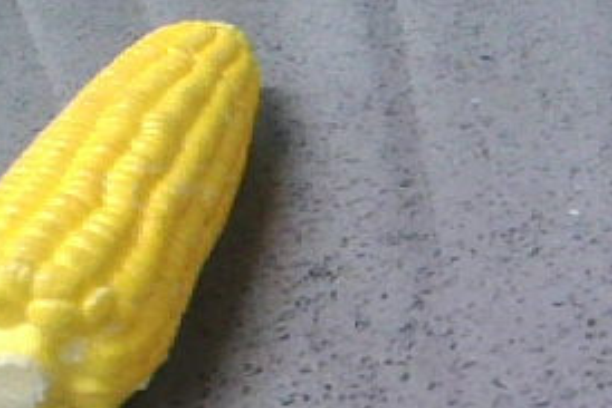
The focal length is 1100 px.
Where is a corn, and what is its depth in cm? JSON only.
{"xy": [43, 317], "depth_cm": 20.6}
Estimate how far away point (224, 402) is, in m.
0.24
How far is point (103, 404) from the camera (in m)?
0.22
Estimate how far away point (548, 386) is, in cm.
22.7
